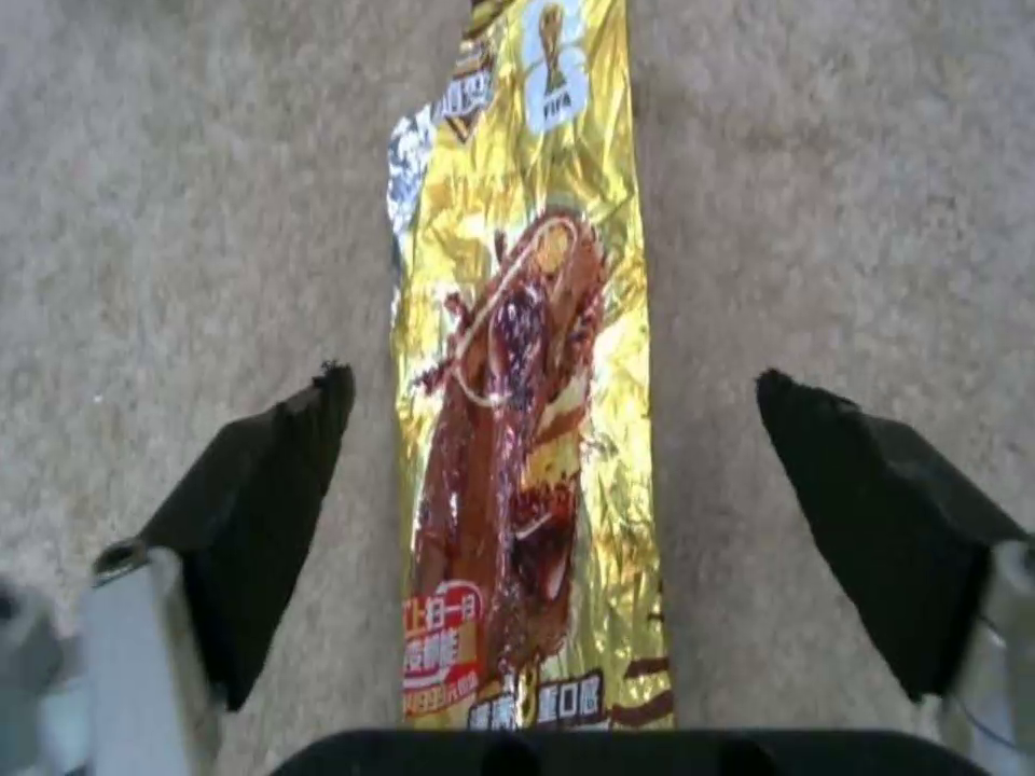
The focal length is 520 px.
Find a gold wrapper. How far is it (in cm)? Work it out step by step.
Pixel: (523, 343)
Edge pixels: (397, 370), (648, 361)
Apparent size = sqrt((648 - 397)^2 + (370 - 361)^2) = 251 px
Actual size: about 6.5 cm
Depth = focal length * actual size / apparent size = 520 * 6.5 / 251 = 13.5 cm
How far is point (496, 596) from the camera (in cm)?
12.3
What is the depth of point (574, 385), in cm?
12.8
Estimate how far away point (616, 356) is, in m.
0.127
